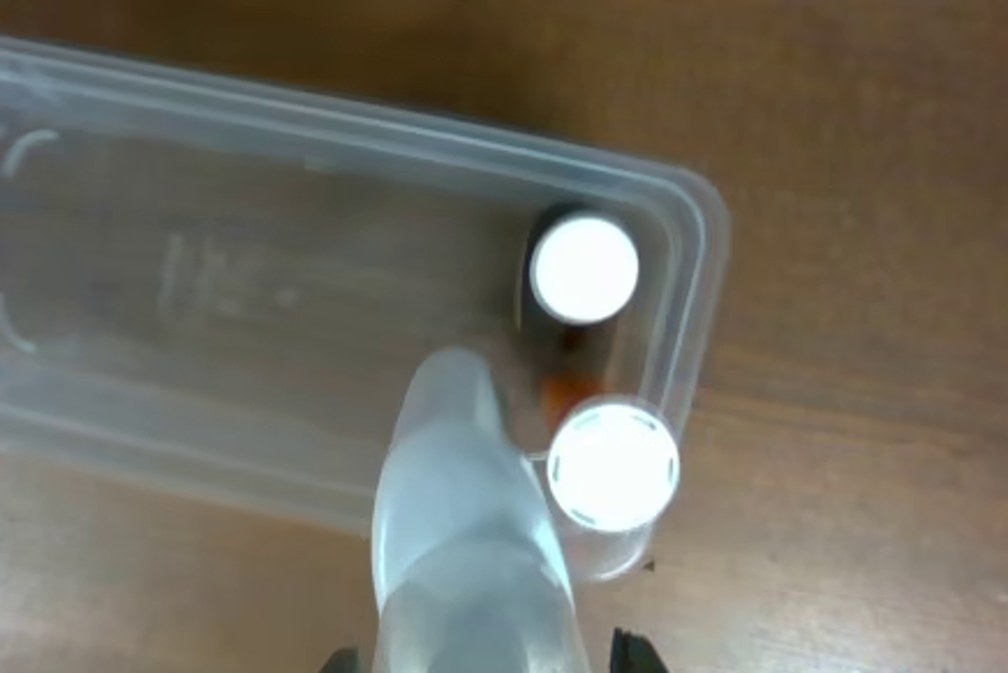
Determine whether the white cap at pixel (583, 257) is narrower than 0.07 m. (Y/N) Y
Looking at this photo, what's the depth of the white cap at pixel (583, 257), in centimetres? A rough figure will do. around 22 cm
